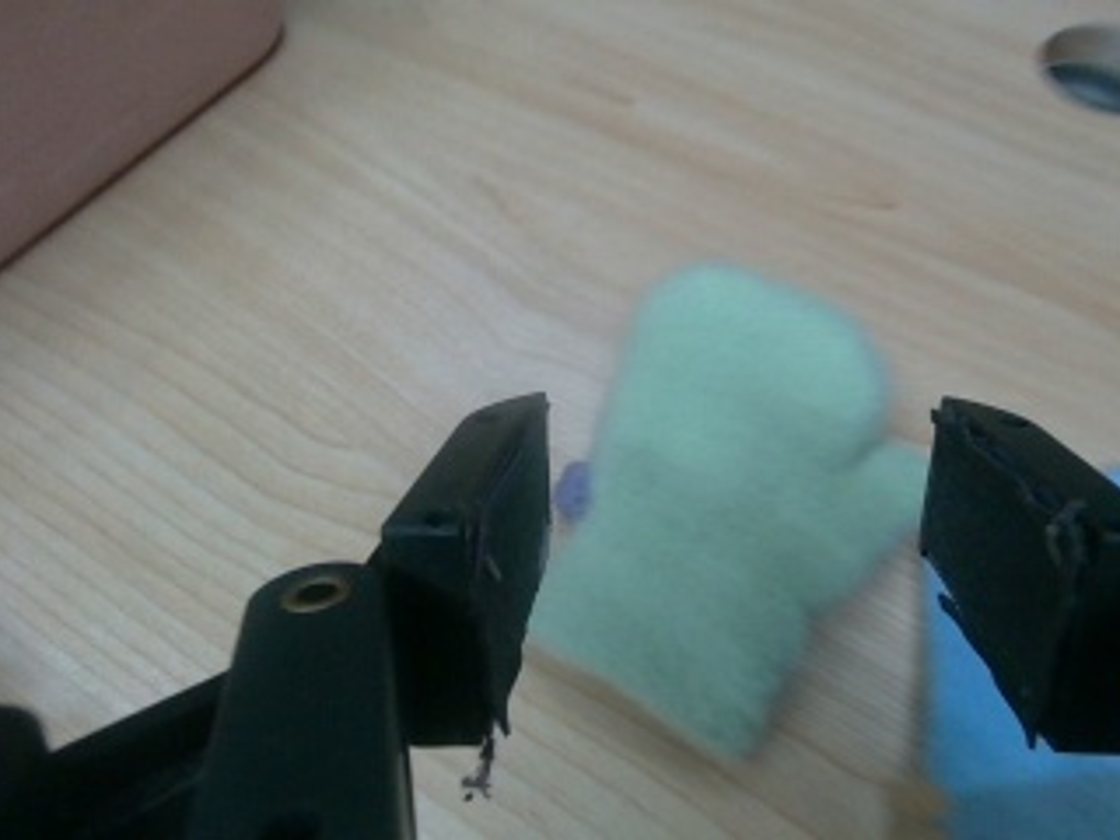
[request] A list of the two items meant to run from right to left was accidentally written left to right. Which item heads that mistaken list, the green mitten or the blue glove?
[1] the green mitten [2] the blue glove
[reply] [1]
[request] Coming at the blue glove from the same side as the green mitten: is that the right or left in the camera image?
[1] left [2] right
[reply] [1]
